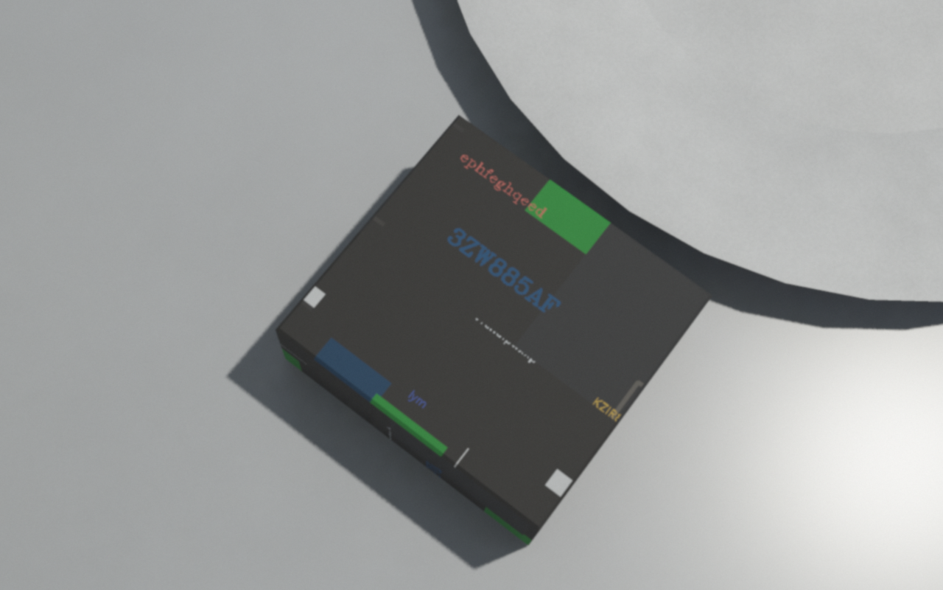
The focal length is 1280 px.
[request] From the camera, how far is the point at column 381, row 253?
(a) 23 inches
(b) 46 inches
(c) 89 inches
(d) 12 inches
[reply] d
[request] From the camera, how far is the box at column 491, row 326?
(a) 8 inches
(b) 6 inches
(c) 4 inches
(d) 12 inches
[reply] d
[request] From the camera, how far is the point at column 939, row 504?
(a) 3 inches
(b) 13 inches
(c) 6 inches
(d) 1 inch
[reply] b
[request] From the camera, how far is the point at column 852, row 151?
(a) 14 inches
(b) 10 inches
[reply] a
[request] From the camera, how far is the point at column 633, row 282?
(a) 12 inches
(b) 7 inches
[reply] a
[request] From the camera, how far is the point at column 449, row 484?
(a) 46 inches
(b) 6 inches
(c) 12 inches
(d) 24 inches
[reply] c
[request] Which of the point at column 446, row 328 or the point at column 202, row 68 is the shorter distance from the camera?
(a) the point at column 446, row 328
(b) the point at column 202, row 68
[reply] a
[request] Tell me the distance between the point at column 852, row 151 and the box at column 491, row 326.
(a) 8 inches
(b) 13 inches
(c) 5 inches
[reply] c
